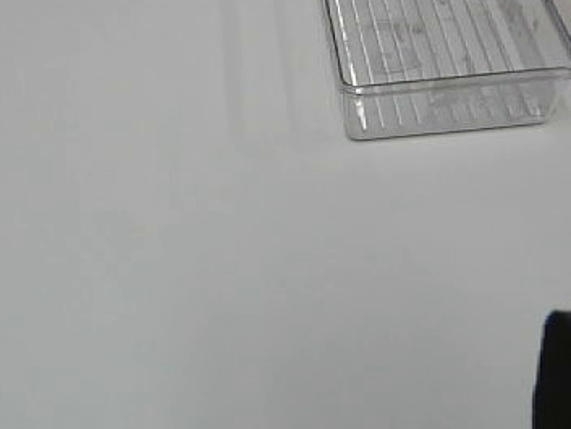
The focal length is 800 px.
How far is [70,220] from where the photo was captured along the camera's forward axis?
1.459ft

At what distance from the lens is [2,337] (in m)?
0.402

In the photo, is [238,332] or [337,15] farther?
[337,15]

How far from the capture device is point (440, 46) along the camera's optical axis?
1.715ft

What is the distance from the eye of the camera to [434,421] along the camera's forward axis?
0.373m

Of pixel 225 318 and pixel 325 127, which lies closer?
pixel 225 318

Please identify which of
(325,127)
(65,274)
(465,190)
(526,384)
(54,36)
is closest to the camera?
(526,384)

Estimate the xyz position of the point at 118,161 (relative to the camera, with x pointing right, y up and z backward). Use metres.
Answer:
(-0.099, 0.032, -0.471)

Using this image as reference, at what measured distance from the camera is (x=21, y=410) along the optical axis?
0.380m

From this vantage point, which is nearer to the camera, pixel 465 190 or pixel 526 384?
pixel 526 384

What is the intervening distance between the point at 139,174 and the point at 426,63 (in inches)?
7.76

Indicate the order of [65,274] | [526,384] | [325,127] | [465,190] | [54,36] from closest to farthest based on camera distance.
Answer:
[526,384], [65,274], [465,190], [325,127], [54,36]

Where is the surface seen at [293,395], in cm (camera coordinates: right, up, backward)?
(0.4, -8.4, -38.1)

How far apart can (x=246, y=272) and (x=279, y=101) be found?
127 mm

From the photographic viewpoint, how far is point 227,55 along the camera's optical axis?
0.524 m

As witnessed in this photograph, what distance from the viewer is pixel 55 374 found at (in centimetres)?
39.0

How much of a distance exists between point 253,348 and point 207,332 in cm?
2.4

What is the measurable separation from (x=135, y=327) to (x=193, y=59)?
199mm

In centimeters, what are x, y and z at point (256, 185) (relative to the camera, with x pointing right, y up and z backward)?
(-1.7, 1.7, -45.8)

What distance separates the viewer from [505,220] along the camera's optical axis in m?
0.439

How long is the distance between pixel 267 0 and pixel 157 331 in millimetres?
265

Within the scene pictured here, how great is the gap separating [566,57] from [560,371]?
14.64 inches

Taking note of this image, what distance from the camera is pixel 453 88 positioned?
44.5 cm
